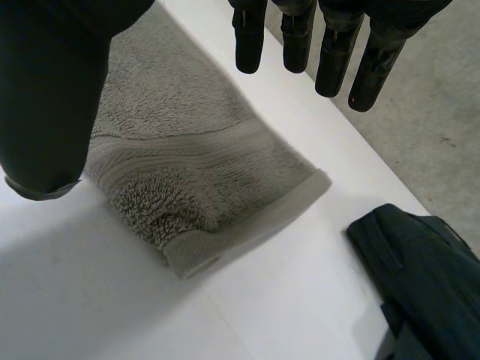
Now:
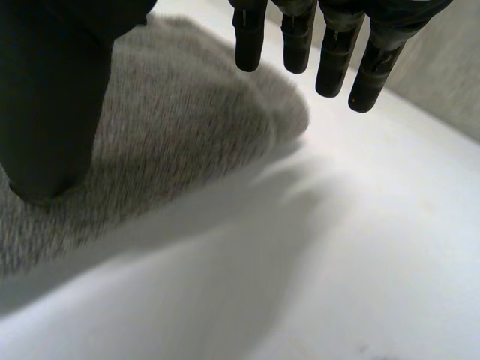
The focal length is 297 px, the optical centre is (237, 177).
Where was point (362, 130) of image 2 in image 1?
[222, 47]
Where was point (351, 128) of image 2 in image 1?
[211, 42]
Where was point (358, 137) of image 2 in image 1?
[213, 50]
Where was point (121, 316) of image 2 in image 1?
out of view
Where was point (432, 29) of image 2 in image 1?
out of view
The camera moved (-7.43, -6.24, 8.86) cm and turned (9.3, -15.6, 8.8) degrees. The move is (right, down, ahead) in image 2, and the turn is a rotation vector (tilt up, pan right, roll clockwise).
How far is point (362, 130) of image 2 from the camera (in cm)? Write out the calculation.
Match in image 1: (222, 47)
Lens distortion: small
With the camera's turn undone = (222, 47) rotated by (-9.3, 15.6, -8.8) degrees = (287, 97)
Disparity in x = 287 − 362 = -75 px
Pixels from centre = 287 − 237 = 50 px
Depth = (focal length × move right − pixels from centre × move ahead) ÷ disparity = (297 × (-7.43) − 50 × 8.86) ÷ (-75) = (-2206.71 − 443) ÷ (-75) = -2649.71 ÷ (-75) = 35.3 cm
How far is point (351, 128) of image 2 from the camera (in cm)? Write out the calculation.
Match in image 1: (211, 42)
Lens distortion: small
With the camera's turn undone = (211, 42) rotated by (-9.3, 15.6, -8.8) degrees = (276, 95)
Disparity in x = 276 − 351 = -75 px
Pixels from centre = 276 − 237 = 39 px
Depth = (focal length × move right − pixels from centre × move ahead) ÷ disparity = (297 × (-7.43) − 39 × 8.86) ÷ (-75) = (-2206.71 − 345.54) ÷ (-75) = -2552.25 ÷ (-75) = 34.0 cm
